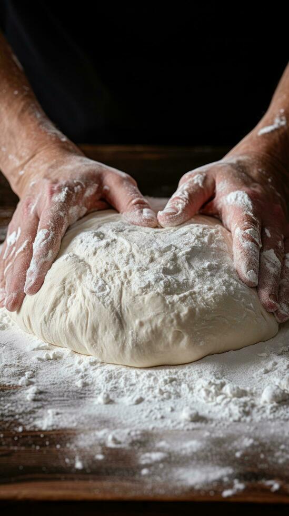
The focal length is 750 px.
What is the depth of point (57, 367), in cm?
70.3
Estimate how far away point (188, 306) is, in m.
0.696
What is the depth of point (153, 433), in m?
0.624
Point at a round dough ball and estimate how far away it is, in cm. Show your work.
Position in the image: (145, 294)
Edge pixels: (27, 296), (258, 300)
Span in the image = √((258 − 27)² + (300 − 296)²) = 231 px
Actual span ≈ 22.0 cm
Distance from the camera = focal length × actual span ÷ span in the image = 750 × 22.0 ÷ 231 = 71.4 cm
